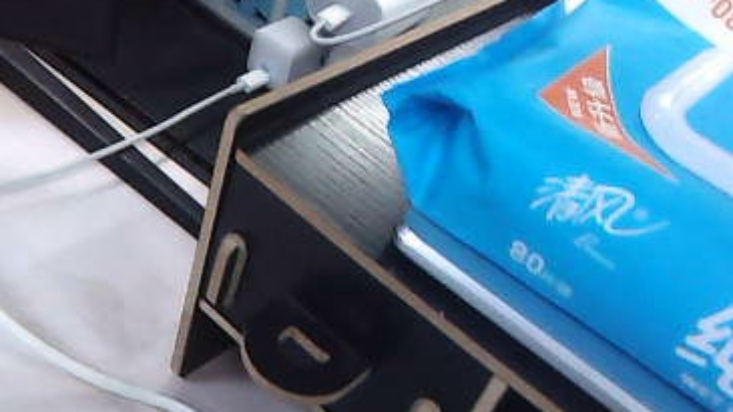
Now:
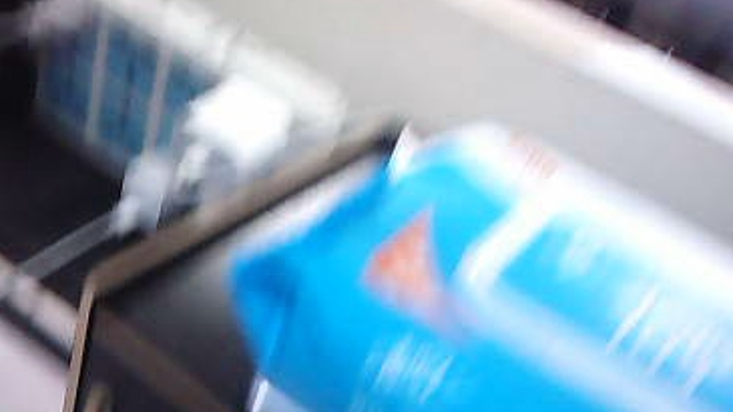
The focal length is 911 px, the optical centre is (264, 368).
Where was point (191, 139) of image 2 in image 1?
[326, 2]
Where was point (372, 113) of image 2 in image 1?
out of view
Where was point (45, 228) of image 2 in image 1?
[170, 93]
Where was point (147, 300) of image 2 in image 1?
[292, 139]
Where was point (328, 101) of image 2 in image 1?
out of view
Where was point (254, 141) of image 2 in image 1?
out of view
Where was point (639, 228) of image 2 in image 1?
out of view
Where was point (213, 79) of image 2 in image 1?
out of view
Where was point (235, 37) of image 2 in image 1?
out of view
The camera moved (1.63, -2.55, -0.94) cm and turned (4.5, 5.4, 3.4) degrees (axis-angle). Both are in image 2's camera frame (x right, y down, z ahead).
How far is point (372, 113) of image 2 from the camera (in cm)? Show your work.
In image 1: out of view, so can't triangulate
Depth by eye ≈ 46.0 cm
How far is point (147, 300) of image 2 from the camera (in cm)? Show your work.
In image 1: (292, 139)
Lens distortion: small
Without the rotation = (292, 139) rotated by (-4.5, -5.4, -3.4) degrees = (195, 215)
Parallax in y = 215 - 300 = -85 px
Pixels from centre = 215 - 368 = -153 px
Depth = (focal length · move down - pixels from centre · move ahead) / parallax = (911 · (-2.55) - (-153) · (-0.94)) / (-85) = (-2323.05 - 143.82) / (-85) = -2466.87 / (-85) = 29.0 cm
